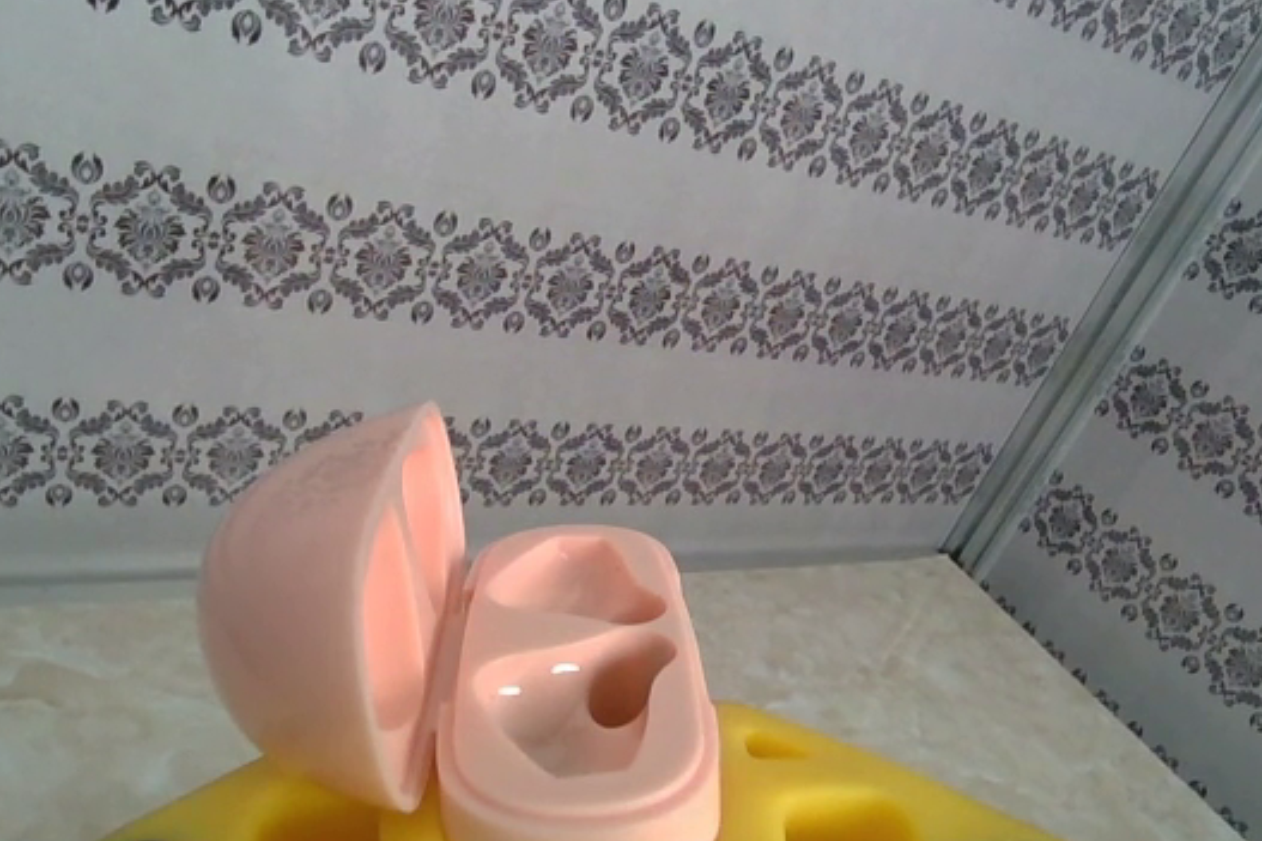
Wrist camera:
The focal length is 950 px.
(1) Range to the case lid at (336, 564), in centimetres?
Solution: approximately 6.9 centimetres
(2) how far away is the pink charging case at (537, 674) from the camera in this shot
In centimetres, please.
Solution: approximately 7.8 centimetres
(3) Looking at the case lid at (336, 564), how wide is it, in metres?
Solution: approximately 0.023 metres
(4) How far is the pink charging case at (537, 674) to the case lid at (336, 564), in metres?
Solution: approximately 0.020 metres
